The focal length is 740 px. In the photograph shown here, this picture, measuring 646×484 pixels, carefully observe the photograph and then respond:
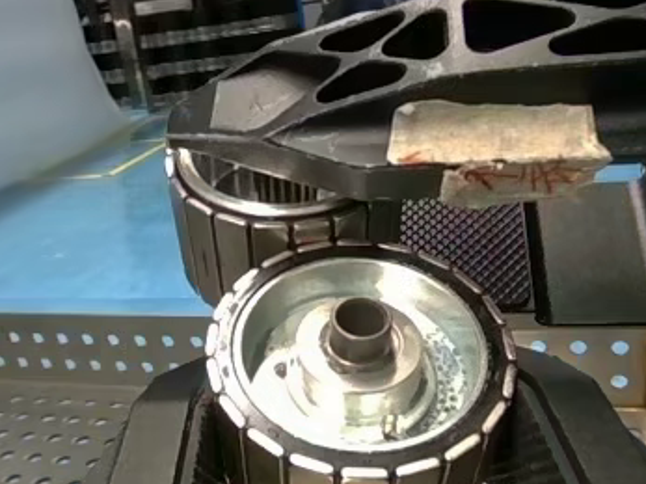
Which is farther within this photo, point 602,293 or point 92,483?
point 602,293

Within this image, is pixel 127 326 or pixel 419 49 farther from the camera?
pixel 127 326

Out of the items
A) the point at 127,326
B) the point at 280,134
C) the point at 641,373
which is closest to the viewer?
the point at 280,134

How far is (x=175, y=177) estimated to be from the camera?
10.2 centimetres

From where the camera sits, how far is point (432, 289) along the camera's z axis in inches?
3.61

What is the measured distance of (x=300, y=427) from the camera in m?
0.079

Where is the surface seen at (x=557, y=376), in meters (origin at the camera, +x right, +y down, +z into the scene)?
(0.026, 0.015, 0.083)

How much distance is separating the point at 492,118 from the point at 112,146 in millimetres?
946

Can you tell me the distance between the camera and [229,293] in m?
0.092

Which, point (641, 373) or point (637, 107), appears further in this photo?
point (641, 373)

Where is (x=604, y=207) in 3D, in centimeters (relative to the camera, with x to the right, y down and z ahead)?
(4.9, -0.6, 13.2)

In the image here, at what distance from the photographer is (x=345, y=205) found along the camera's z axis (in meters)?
0.092

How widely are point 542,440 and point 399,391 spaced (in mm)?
15

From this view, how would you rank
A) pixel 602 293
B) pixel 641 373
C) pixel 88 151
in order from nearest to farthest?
pixel 602 293, pixel 641 373, pixel 88 151

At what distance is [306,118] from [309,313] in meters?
0.023

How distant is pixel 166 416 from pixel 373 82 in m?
0.046

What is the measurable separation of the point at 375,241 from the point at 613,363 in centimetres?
22.6

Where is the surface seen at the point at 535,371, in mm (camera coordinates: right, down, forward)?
(24, 15, 84)

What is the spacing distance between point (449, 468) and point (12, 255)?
1.892ft

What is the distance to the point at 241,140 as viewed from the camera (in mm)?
93

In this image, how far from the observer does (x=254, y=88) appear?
101 mm

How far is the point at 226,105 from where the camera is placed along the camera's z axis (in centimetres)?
10.0

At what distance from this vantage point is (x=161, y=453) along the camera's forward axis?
2.86 inches
